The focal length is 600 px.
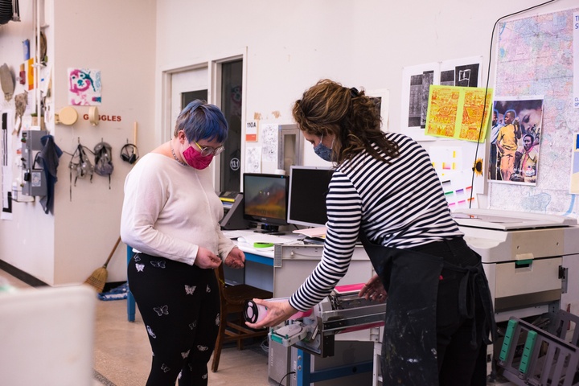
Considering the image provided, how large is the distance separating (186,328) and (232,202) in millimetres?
2367

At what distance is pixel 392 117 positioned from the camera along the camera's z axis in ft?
11.1

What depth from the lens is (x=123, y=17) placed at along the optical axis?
543 cm

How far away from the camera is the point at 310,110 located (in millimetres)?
1635

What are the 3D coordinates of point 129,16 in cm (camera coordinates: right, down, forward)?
(-146, -161, 547)

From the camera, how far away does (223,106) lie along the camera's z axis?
4.93 m

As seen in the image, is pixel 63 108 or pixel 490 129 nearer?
pixel 490 129

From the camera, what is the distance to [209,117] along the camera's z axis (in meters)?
2.10

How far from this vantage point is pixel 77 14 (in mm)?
5172

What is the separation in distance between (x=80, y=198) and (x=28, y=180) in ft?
1.47

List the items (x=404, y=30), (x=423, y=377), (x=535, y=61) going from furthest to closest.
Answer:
1. (x=404, y=30)
2. (x=535, y=61)
3. (x=423, y=377)

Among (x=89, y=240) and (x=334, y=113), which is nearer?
(x=334, y=113)

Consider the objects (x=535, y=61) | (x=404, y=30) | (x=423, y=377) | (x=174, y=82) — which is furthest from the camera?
(x=174, y=82)

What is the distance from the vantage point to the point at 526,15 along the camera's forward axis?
9.00ft

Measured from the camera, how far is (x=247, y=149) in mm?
4531

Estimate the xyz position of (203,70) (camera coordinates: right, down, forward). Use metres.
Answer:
(-0.73, -1.04, 5.11)

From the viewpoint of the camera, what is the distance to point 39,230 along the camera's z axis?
548 centimetres

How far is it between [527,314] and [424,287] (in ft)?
3.26

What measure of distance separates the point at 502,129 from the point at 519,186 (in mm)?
285

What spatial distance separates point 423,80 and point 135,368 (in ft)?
7.61

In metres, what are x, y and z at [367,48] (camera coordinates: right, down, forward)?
(0.46, -0.85, 3.54)

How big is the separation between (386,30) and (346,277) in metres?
1.42
